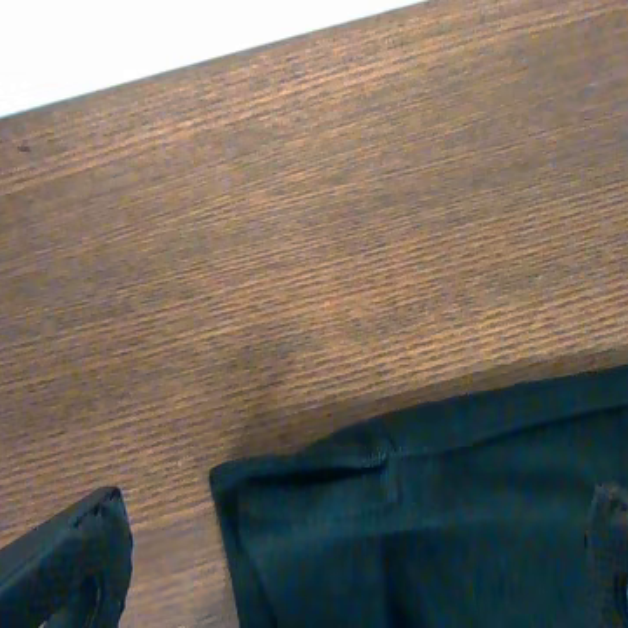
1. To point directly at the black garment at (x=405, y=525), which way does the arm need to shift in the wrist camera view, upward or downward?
down
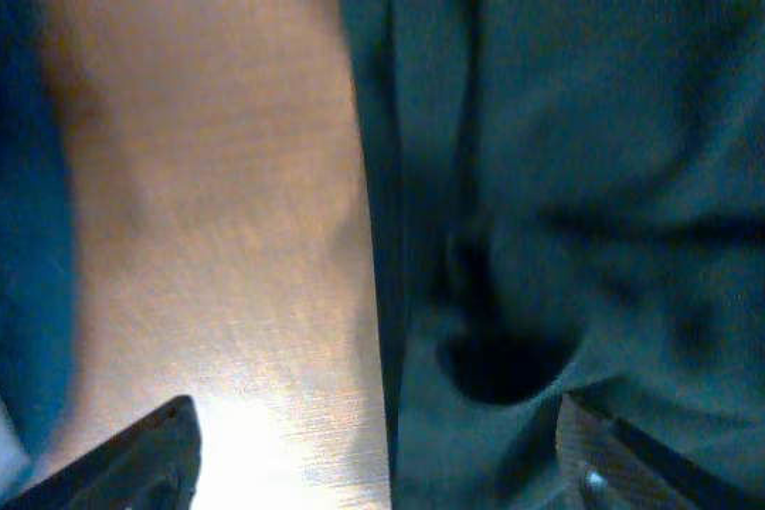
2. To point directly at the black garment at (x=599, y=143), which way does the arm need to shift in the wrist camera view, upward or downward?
up
